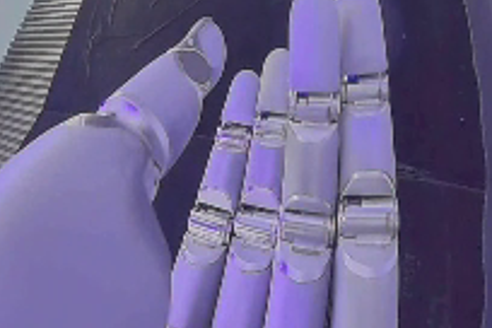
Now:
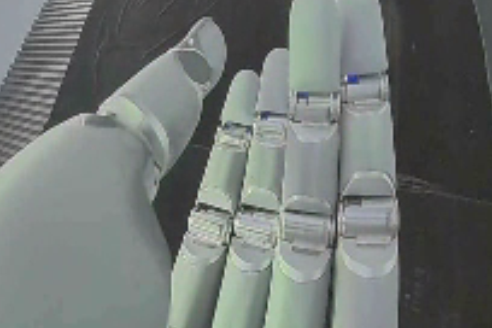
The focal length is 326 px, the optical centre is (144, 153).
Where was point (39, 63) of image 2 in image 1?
[32, 54]
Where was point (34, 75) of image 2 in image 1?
[27, 66]
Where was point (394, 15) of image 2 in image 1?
[385, 5]
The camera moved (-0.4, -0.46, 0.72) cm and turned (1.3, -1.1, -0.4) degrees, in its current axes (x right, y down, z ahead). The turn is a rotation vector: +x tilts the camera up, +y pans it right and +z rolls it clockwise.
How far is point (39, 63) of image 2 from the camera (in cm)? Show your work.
In image 1: (32, 54)
Lens distortion: too large to triangulate
Depth by eye ≈ 133.1 cm
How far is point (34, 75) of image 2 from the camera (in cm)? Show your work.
In image 1: (27, 66)
Lens distortion: too large to triangulate
Depth by eye ≈ 130.6 cm
